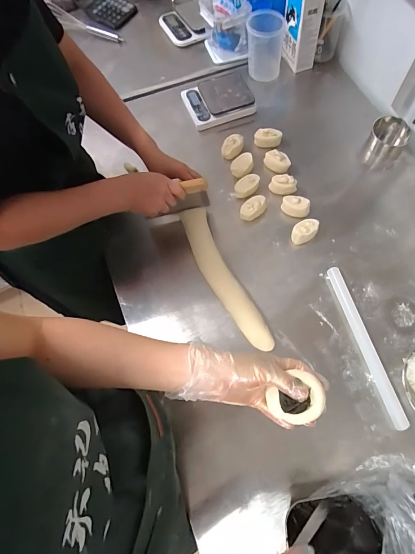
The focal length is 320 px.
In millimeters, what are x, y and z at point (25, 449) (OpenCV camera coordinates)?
(-132, 129, 274)

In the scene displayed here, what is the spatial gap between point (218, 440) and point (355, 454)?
0.839ft

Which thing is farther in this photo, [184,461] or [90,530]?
[184,461]

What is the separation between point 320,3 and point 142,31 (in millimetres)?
570

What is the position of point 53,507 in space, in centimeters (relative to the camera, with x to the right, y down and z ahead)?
(-11.4, 17.9, 28.2)

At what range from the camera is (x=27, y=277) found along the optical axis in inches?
27.86

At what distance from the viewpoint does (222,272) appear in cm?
71.7

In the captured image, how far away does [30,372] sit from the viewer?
1.014 ft

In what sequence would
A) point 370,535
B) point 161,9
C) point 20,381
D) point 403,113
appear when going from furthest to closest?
point 161,9 > point 403,113 > point 370,535 > point 20,381

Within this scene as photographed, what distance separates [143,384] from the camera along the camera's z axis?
1.346 feet

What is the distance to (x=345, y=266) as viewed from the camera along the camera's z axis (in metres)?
0.650

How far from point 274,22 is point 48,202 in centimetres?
74.8

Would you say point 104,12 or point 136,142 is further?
point 104,12

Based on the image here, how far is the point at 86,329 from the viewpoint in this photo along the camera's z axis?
411 millimetres

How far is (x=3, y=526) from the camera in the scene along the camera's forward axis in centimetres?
24.6

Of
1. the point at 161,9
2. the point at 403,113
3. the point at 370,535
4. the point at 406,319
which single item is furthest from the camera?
the point at 161,9

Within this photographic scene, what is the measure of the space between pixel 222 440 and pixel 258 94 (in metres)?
0.903

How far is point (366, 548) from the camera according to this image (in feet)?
1.403

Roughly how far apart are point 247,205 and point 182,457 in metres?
0.522

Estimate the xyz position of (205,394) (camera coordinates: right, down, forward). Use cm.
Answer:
(0.5, 13.9, 39.3)

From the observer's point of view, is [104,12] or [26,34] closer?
[26,34]

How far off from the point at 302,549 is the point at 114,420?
287 millimetres

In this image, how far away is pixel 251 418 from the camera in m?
0.624
